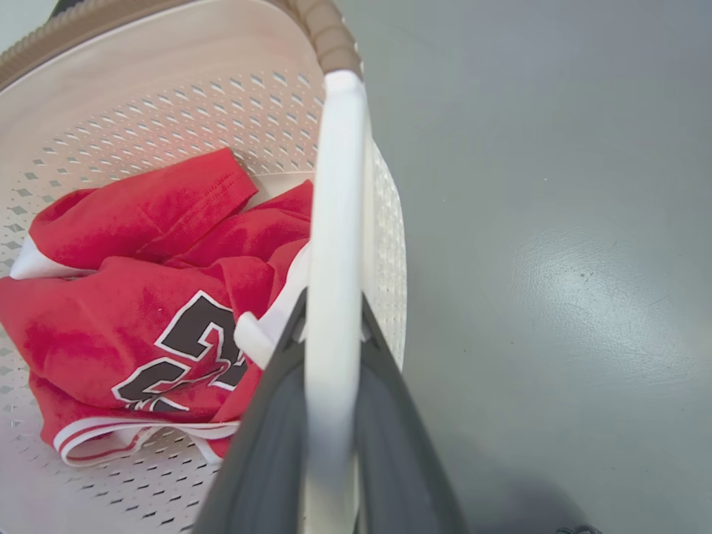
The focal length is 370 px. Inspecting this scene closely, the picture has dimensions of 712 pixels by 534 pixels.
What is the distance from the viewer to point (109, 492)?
0.18m

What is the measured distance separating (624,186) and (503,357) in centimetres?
11.0

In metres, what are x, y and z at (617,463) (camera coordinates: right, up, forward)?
(0.129, -0.097, 0.191)

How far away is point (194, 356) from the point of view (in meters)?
0.21

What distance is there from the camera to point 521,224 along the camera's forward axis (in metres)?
0.22

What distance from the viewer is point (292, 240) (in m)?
0.22

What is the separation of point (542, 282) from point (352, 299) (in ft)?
0.57

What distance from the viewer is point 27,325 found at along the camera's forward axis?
189 mm

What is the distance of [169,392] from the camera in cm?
21.5

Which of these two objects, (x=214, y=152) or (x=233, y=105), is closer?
(x=233, y=105)

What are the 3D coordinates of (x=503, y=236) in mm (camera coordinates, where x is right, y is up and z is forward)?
(85, 18, 222)

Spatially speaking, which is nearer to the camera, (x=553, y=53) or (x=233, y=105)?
(x=233, y=105)

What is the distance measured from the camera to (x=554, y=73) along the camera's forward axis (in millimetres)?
223

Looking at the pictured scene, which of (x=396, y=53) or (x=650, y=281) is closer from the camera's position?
(x=650, y=281)

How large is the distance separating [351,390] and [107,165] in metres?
0.26

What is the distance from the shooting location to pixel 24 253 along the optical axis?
0.21m

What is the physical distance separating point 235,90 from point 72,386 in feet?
0.60

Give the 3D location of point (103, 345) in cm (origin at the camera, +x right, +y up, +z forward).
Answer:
(-13.9, -4.4, 18.8)

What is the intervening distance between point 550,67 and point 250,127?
0.18 m

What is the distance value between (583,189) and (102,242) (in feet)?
0.94

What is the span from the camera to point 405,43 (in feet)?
0.85
